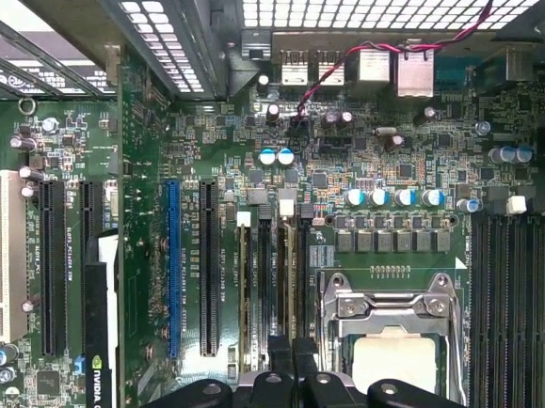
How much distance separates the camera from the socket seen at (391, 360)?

approximately 191mm

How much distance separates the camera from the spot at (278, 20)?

approximately 153mm

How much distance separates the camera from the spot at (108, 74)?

approximately 129mm

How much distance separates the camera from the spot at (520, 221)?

approximately 192mm

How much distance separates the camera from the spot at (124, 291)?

approximately 126mm

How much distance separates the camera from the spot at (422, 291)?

approximately 196mm

